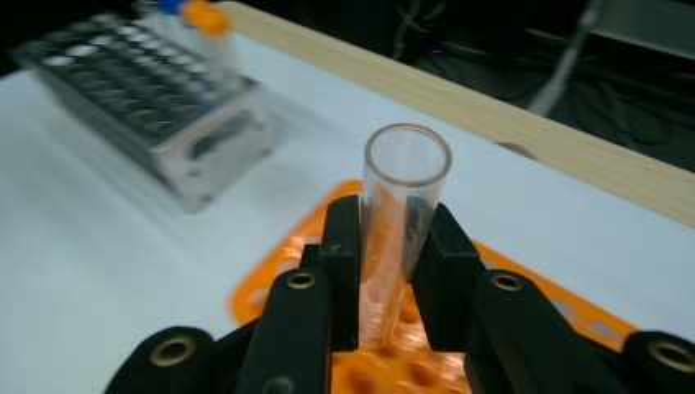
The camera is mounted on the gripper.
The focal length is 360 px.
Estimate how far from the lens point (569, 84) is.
1517 mm
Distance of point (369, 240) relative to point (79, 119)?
424 mm
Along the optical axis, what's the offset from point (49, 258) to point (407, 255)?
-199 mm
